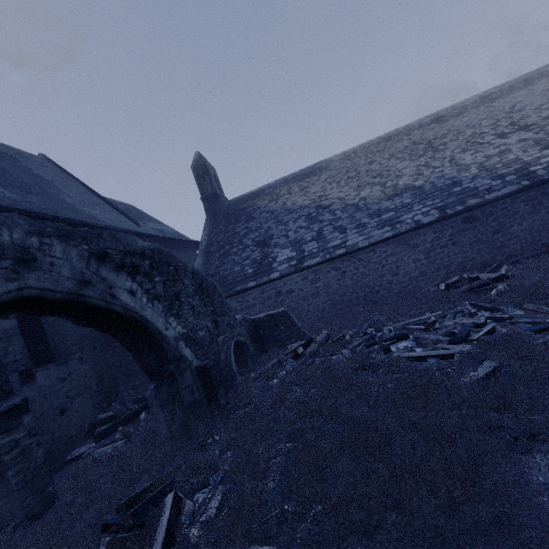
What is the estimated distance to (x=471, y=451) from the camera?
3.15 meters

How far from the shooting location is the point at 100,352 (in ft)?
30.8

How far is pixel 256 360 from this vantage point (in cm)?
939

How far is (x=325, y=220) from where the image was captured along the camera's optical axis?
13.6 m

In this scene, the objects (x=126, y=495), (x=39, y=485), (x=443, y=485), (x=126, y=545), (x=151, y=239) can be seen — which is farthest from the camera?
(x=151, y=239)

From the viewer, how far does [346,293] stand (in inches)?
470

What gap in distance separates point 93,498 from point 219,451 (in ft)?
6.95

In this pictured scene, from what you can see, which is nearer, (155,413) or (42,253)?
(42,253)

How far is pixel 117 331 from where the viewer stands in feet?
17.8

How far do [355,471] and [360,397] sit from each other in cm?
204

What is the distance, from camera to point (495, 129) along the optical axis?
44.7 ft

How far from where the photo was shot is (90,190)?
14734 mm

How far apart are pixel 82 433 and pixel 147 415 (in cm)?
191

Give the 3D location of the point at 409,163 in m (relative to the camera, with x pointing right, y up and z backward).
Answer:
(7.01, 5.77, -14.25)

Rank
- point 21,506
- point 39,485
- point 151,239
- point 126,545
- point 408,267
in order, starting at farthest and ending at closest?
point 151,239 → point 408,267 → point 39,485 → point 21,506 → point 126,545

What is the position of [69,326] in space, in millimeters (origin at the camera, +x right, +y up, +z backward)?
(-6479, -1637, -8656)

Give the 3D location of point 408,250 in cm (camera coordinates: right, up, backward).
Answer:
(559, 98, -1142)

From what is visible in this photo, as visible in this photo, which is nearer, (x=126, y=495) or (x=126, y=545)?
(x=126, y=545)

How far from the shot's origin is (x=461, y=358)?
4945 millimetres

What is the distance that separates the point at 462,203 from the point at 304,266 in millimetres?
6809

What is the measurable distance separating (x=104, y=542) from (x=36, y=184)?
42.9ft

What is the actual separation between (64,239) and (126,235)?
141cm

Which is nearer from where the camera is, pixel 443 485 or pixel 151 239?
pixel 443 485
